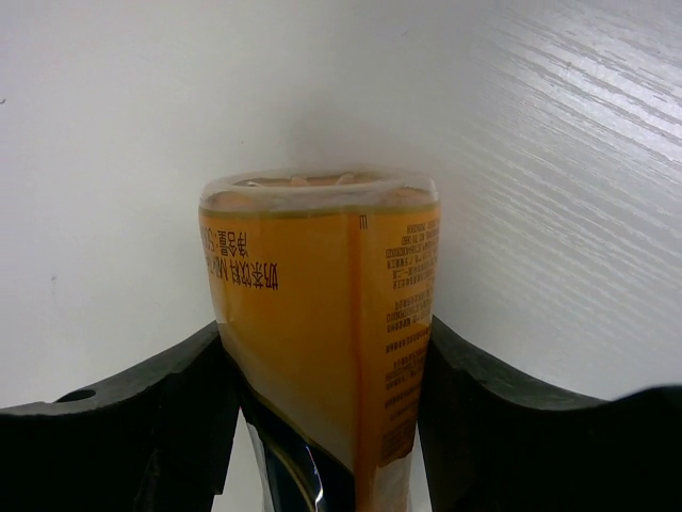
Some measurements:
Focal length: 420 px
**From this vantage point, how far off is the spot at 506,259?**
15 centimetres, roughly.

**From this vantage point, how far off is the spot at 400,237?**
10 centimetres, roughly.

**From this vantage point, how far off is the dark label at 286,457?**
11 centimetres, roughly.

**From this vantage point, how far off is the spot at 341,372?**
10 centimetres, roughly.

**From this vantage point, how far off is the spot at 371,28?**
14 centimetres, roughly.

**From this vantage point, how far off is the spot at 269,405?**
10 centimetres, roughly.

